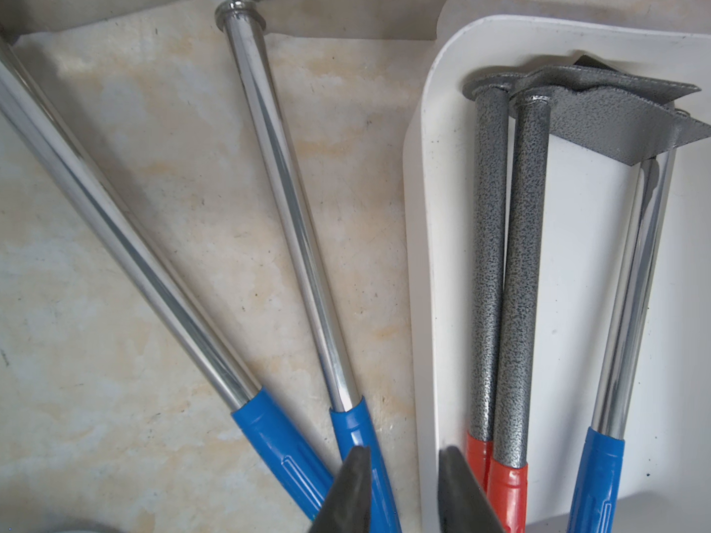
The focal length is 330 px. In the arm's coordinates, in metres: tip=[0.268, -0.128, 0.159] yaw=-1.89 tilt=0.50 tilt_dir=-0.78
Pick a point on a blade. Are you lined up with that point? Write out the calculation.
Blade: pixel (392, 10)
Spot straight below the gripper: (344, 334)
Offset right in the image ≈ 0.029 m
Offset up in the image ≈ 0.193 m
Image right, in the arm's axes = (cos(yaw), sin(yaw)) = (cos(-1.89), sin(-1.89)) = (-0.314, -0.949)
Image up, in the arm's axes = (-sin(yaw), cos(yaw)) = (0.949, -0.314)
Move = offset right * image right + offset up * image up = 0.029 * (-0.314, -0.949) + 0.193 * (0.949, -0.314) = (0.174, -0.088) m
Goal = tip + move = (0.268, -0.128) + (0.174, -0.088) = (0.442, -0.216) m
Distance to move = sqrt(0.174^2 + (-0.088)^2) = 0.195 m
Lined up (within 0.02 m)? 0.195 >= 0.02, so no
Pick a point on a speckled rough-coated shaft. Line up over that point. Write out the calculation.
Speckled rough-coated shaft: pixel (533, 109)
Spot straight below the gripper: (344, 334)
Offset right in the image ≈ 0.122 m
Offset up in the image ≈ 0.138 m
Image right, in the arm's axes = (cos(yaw), sin(yaw)) = (cos(-1.89), sin(-1.89)) = (-0.314, -0.949)
Image up, in the arm's axes = (-sin(yaw), cos(yaw)) = (0.949, -0.314)
Move = offset right * image right + offset up * image up = 0.122 * (-0.314, -0.949) + 0.138 * (0.949, -0.314) = (0.093, -0.159) m
Goal = tip + move = (0.268, -0.128) + (0.093, -0.159) = (0.361, -0.287) m
Distance to move = sqrt(0.093^2 + (-0.159)^2) = 0.184 m
Already lined up (within 0.02 m)? 0.184 >= 0.02, so no
